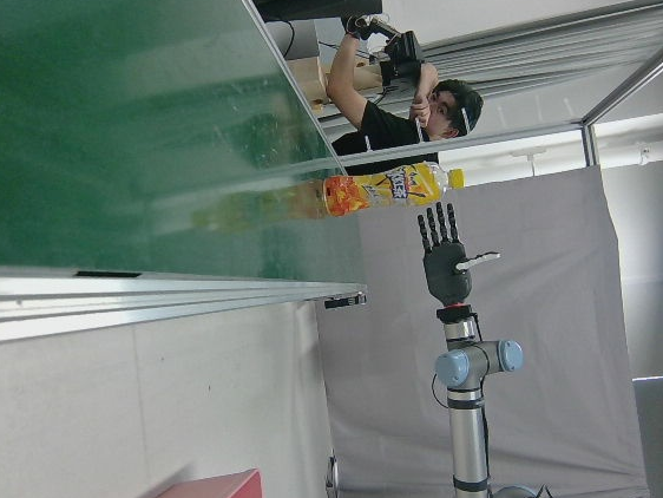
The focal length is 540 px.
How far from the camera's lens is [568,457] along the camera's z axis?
1629 millimetres

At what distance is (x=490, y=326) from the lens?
1.70 metres

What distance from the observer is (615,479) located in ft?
5.27

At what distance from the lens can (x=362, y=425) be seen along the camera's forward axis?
172.9 centimetres

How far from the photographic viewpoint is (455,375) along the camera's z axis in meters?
1.19

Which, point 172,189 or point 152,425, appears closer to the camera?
point 172,189

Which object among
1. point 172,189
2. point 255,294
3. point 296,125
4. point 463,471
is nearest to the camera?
point 172,189

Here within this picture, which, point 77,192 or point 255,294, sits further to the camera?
point 255,294

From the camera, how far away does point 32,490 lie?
0.43m

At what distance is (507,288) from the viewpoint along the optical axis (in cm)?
169.7

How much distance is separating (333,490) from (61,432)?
129.6 centimetres

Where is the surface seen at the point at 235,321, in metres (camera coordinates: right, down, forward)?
(-0.171, 0.129, 0.967)

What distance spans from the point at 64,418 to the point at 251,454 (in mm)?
534

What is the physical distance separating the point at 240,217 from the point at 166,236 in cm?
13.1

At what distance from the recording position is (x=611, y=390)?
1627 millimetres

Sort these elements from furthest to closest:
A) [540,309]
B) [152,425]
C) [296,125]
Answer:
[540,309], [296,125], [152,425]

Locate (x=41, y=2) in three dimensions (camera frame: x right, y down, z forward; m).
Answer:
(-0.098, -0.083, 0.184)

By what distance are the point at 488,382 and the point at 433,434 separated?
0.775 ft

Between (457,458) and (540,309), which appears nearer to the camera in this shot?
(457,458)

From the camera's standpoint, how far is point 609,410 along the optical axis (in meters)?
1.62

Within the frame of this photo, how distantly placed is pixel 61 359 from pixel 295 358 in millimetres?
936

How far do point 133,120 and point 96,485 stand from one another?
0.41 meters

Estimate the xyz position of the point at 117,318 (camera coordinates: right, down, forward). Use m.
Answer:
(-0.080, 0.026, 0.203)
